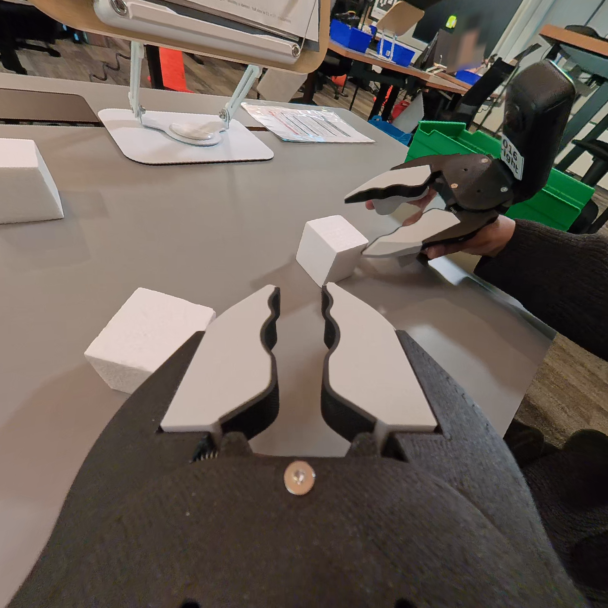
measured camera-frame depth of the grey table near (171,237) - 0.260 metres
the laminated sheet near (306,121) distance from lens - 0.610 metres
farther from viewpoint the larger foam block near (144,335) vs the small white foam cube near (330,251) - the small white foam cube
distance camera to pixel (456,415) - 0.065 metres
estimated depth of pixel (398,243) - 0.247 metres
